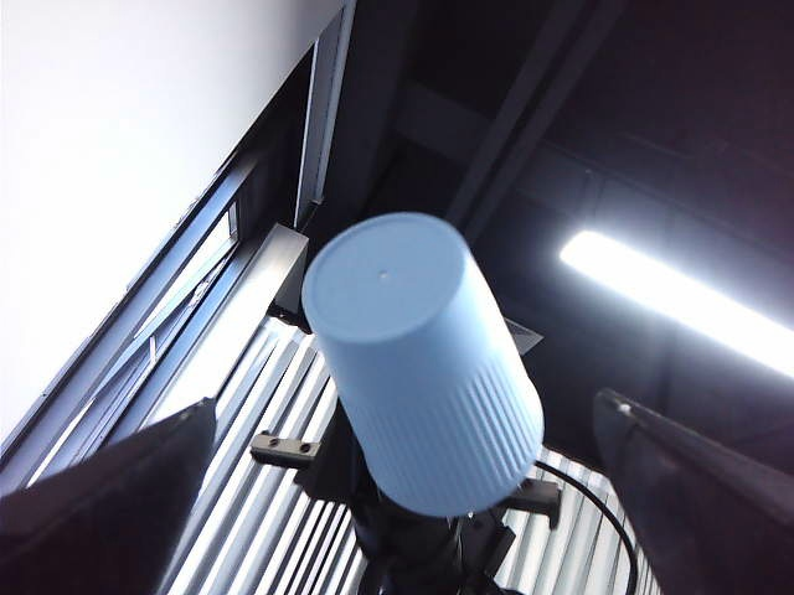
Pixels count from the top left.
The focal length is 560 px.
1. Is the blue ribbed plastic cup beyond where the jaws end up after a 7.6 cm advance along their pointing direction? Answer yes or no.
no
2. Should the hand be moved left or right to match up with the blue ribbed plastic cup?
The answer is right.
